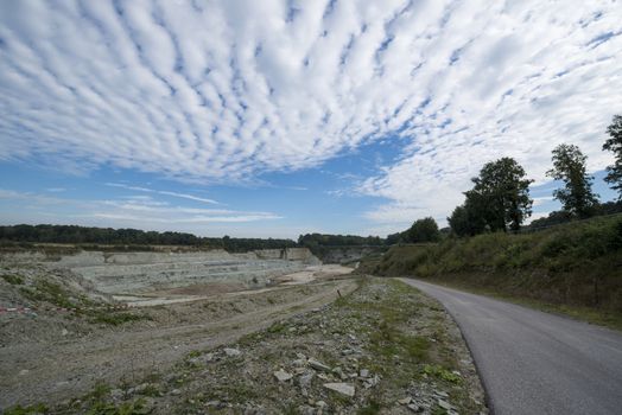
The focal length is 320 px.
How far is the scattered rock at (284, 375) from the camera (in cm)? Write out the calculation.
Edges: (273, 375), (293, 375)
True size ≈ 39.7 cm
Apparent size = 293 - 273 = 20 px
Distance = focal length · true size / apparent size = 320 · 39.7 / 20 = 635.2 cm
